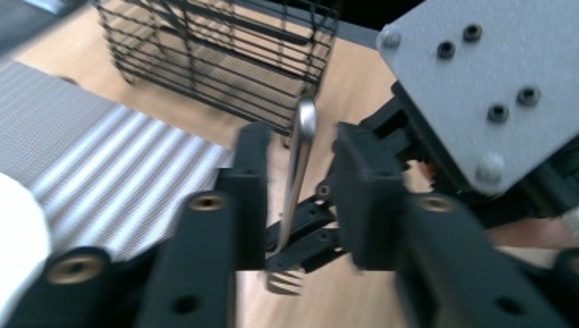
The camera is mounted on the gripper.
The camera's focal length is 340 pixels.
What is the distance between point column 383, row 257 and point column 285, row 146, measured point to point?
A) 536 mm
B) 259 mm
B
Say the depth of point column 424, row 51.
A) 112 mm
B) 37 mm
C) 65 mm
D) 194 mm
A
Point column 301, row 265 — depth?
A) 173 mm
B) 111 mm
A
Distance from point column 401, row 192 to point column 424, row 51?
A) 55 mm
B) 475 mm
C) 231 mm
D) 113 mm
A
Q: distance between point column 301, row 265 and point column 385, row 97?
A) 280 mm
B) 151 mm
A
